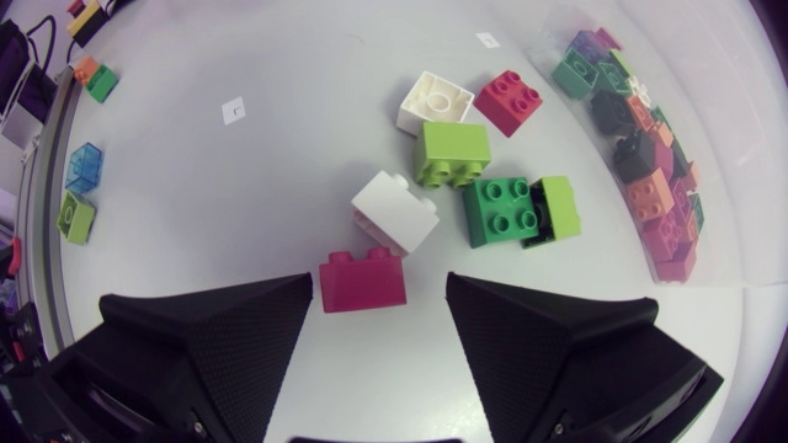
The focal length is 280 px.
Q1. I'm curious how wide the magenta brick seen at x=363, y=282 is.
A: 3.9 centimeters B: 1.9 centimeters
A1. B

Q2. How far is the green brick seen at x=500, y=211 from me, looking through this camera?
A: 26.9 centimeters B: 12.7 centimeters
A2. B

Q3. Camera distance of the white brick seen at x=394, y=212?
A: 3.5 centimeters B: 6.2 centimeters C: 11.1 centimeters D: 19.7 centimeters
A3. C

